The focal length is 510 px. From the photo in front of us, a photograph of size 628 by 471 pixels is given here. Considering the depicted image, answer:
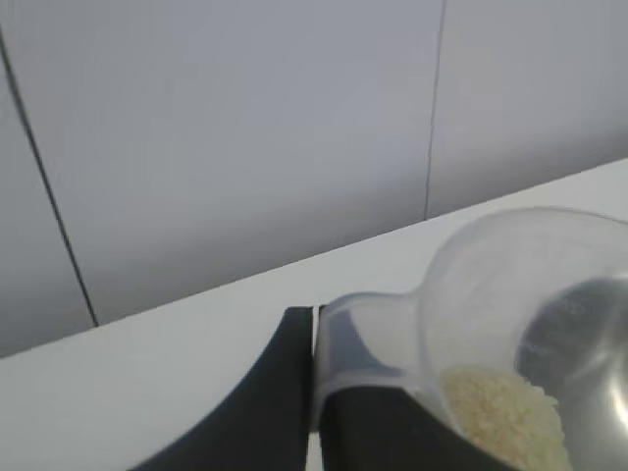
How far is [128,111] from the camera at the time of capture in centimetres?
43.3

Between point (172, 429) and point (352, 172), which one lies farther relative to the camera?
point (352, 172)

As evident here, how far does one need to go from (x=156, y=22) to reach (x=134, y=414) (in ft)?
0.98

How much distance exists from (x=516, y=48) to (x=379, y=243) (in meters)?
0.27

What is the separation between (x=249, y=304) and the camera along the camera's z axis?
17.34 inches

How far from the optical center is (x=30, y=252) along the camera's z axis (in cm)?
45.2

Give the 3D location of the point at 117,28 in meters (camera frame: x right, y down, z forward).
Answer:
(-0.160, -0.153, 0.403)

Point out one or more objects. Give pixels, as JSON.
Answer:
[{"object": "rice", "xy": [505, 412]}, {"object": "scoop", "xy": [511, 314]}]

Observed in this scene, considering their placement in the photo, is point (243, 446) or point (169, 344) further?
point (169, 344)

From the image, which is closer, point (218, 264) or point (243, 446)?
point (243, 446)

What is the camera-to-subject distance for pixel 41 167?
1.395ft

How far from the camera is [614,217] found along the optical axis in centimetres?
54.3

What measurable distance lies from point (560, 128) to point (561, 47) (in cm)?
10.6

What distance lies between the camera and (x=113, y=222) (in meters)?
0.47

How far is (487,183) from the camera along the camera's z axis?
64.8 centimetres

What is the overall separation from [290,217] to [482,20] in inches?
11.36

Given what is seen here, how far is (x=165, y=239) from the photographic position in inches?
19.63

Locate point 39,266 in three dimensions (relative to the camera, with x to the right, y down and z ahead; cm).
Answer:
(-25.3, 4.0, 46.1)
